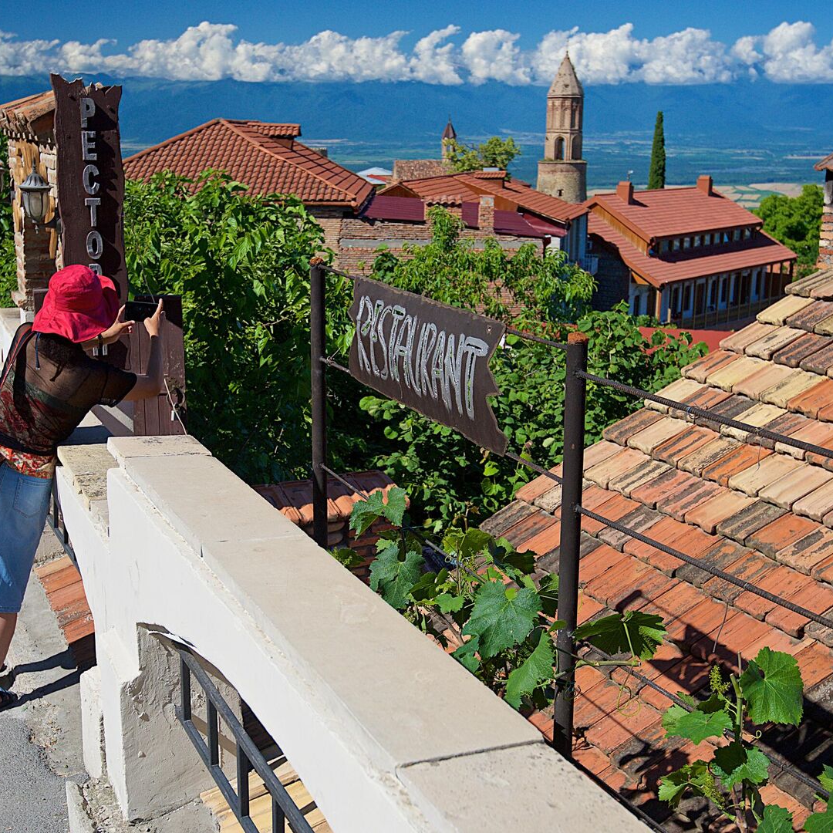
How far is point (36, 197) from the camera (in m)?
7.891
